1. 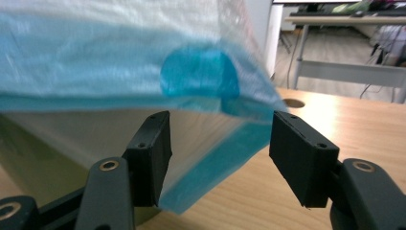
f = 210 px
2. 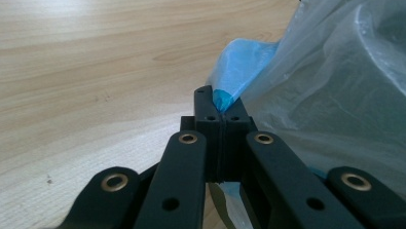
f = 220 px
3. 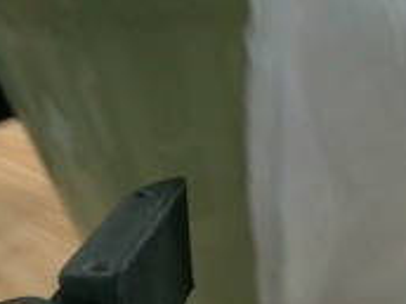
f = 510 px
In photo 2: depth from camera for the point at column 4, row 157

Somewhere near 15.9 cm.

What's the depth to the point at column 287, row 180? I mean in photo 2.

6.0 cm or so.

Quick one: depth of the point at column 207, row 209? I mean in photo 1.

The point at column 207, row 209 sits about 21.4 cm away.

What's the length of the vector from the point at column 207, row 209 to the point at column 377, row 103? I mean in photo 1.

43.9 cm or so.

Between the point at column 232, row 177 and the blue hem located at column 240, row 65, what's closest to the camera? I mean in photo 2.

It's the point at column 232, row 177.

